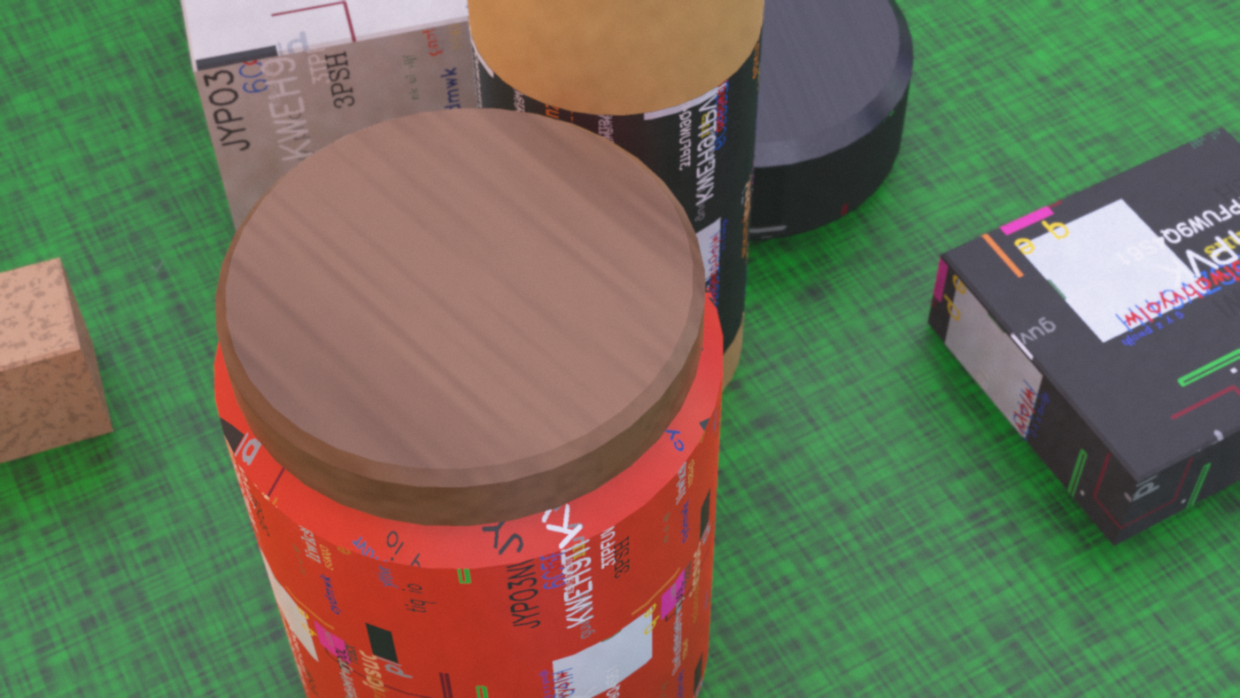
Looking at this photo, what's the depth of the point at <451, 94>? 17.5 inches
How far into the scene is the box at <1114, 333>, counting from the camera? 16.5 inches
Depth estimate for the point at <416, 50>, please. 17.0 inches
So how far away from us is the jar at <476, 413> in this picture? 11.3 inches
Could you tell me how far apart the box at <1114, 333> and the jar at <476, 413> really are? 7.4 inches
What's the camera's distance to the point at <609, 357>? 11.6 inches
What depth would a depth sensor at the camera report for the point at <1177, 201>? 17.5 inches
